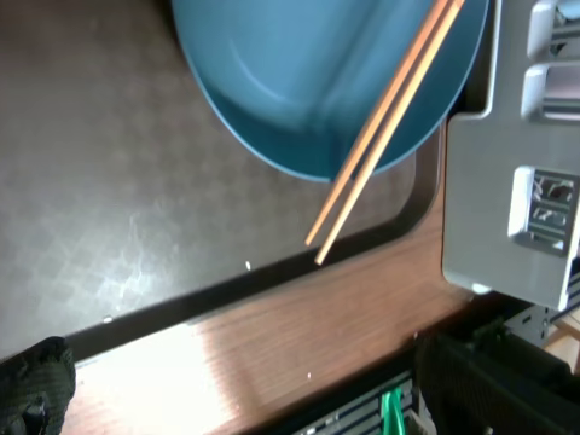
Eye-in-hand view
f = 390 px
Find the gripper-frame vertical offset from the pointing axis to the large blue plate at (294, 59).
Up 2.1 in
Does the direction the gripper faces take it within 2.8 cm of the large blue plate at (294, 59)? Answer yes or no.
No
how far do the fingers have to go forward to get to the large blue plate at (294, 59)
7.7 in
